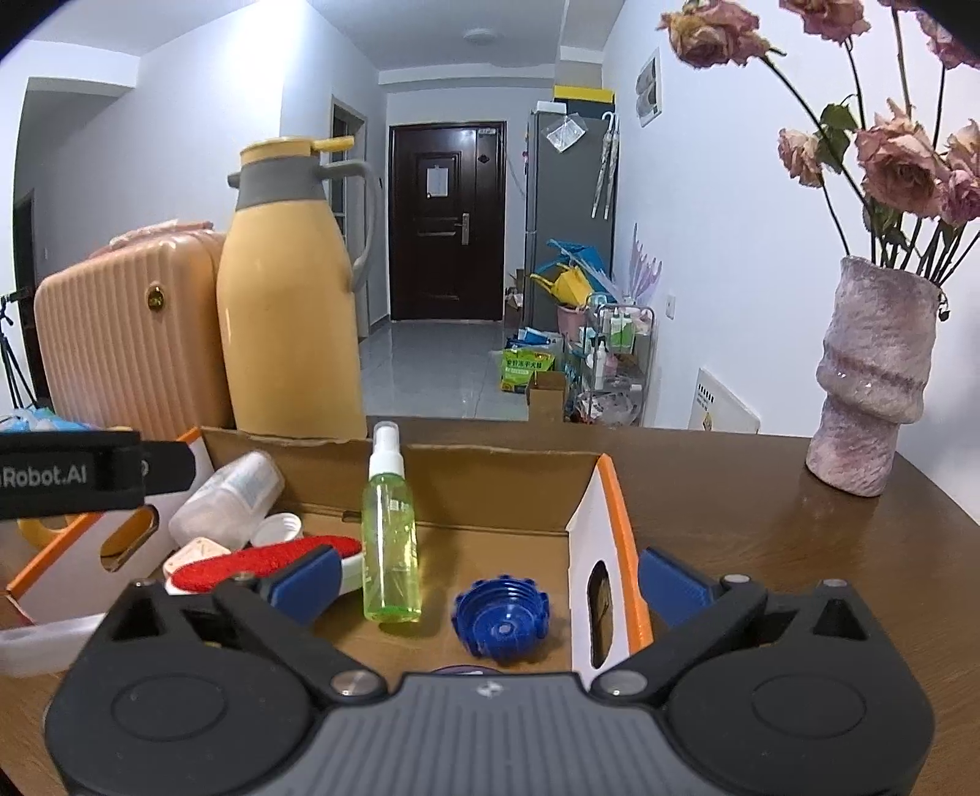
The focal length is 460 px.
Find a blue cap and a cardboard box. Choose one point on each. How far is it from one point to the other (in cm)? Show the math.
Blue cap: pixel (501, 617), depth: about 23.3 cm
Cardboard box: pixel (546, 388), depth: about 210.0 cm
Gap in the image plane: about 42.1 cm
Depth gap = 210.0 - 23.3 = 186.7 cm
Total distance = sqrt(gap in the image plane^2 + depth gap^2) = sqrt(42.1^2 + 186.7^2) = 191.4 cm
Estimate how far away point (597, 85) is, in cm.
260.2
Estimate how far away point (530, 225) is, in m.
2.65
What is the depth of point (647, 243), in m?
1.91
